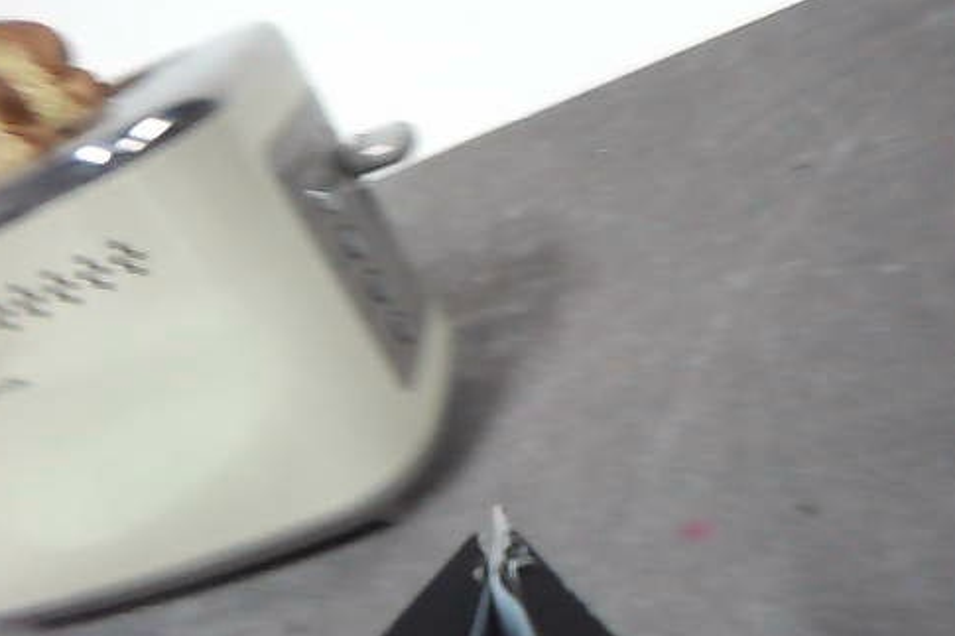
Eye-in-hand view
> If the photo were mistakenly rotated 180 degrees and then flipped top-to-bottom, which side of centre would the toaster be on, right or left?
right
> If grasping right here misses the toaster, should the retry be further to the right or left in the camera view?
left
